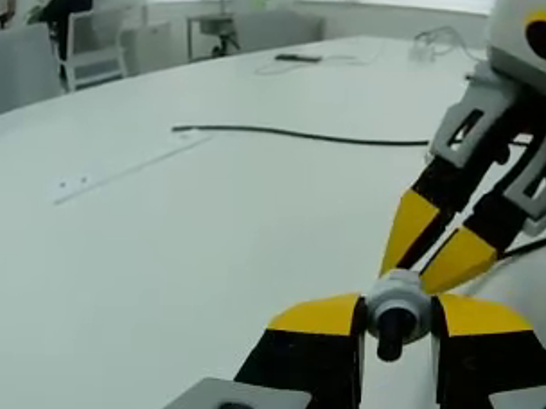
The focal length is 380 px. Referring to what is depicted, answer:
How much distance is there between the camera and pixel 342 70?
1071 millimetres

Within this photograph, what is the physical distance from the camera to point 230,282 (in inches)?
12.91

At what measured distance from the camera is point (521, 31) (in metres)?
0.126

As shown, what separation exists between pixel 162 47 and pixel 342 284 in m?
3.543

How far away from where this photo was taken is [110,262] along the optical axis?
1.154 ft

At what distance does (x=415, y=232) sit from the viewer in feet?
0.561

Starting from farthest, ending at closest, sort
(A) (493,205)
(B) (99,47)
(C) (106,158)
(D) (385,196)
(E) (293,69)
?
1. (B) (99,47)
2. (E) (293,69)
3. (C) (106,158)
4. (D) (385,196)
5. (A) (493,205)

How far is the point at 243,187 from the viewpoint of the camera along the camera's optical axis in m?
0.475

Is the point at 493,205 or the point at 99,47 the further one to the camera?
the point at 99,47

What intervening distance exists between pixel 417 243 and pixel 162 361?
0.200 meters

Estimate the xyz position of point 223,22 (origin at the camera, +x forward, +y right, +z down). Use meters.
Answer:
(2.895, -0.484, -1.456)

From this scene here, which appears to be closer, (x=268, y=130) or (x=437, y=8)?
(x=268, y=130)

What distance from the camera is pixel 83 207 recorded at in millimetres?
441

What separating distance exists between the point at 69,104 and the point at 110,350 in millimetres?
778

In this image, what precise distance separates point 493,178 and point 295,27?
70.53 inches

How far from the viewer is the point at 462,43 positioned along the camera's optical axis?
6.993ft

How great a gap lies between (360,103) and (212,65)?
62.9cm

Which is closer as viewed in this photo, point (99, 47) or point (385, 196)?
point (385, 196)

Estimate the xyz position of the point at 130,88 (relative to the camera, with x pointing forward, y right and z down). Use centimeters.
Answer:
(96.4, -40.9, -28.5)

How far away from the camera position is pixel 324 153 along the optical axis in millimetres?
551

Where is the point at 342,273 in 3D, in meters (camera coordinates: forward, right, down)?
(0.327, 0.058, 0.061)

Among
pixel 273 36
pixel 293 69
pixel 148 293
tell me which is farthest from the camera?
pixel 273 36

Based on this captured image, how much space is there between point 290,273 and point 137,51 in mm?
3350
